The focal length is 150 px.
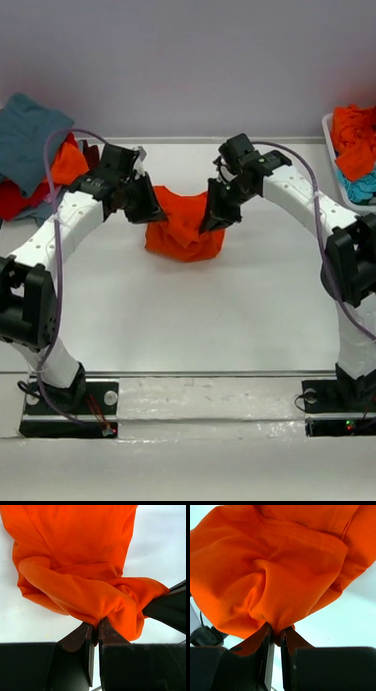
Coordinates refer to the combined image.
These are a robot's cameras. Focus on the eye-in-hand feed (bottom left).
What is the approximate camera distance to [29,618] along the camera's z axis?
268 mm

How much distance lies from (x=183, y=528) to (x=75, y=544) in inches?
12.22

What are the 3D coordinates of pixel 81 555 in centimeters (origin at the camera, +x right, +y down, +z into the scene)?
(-1.9, -7.0, 25.4)

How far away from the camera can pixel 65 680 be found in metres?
0.05

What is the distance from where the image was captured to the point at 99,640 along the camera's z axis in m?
0.08

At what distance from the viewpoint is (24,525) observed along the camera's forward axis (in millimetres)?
208

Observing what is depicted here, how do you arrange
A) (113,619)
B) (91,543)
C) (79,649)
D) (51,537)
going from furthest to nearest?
(91,543), (51,537), (113,619), (79,649)

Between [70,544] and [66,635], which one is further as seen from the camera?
[66,635]

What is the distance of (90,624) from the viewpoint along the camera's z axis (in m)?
0.12

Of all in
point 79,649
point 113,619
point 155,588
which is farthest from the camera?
point 155,588

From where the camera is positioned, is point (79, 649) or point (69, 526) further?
point (69, 526)

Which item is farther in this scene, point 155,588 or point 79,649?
point 155,588

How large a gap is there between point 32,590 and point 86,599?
115 mm

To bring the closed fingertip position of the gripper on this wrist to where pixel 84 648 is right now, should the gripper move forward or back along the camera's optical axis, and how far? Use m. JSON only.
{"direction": "back", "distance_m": 0.072}

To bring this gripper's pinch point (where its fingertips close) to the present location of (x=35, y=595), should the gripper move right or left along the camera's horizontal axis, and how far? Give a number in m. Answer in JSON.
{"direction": "left", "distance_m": 0.084}

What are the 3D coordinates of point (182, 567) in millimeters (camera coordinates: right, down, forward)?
(266, -90, 428)

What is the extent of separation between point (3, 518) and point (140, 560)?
0.865ft

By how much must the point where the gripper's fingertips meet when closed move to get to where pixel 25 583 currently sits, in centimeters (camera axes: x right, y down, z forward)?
(-9.9, -3.9, 6.9)

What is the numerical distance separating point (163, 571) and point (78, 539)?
0.26 meters

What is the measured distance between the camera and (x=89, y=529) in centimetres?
24.5

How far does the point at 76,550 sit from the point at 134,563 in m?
0.15

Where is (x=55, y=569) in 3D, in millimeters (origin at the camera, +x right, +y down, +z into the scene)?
(-55, -42, 232)

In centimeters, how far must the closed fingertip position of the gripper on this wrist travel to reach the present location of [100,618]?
2.3

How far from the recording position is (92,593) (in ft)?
0.48

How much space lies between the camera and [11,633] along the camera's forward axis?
0.857 ft

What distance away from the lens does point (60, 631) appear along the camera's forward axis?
0.30 meters
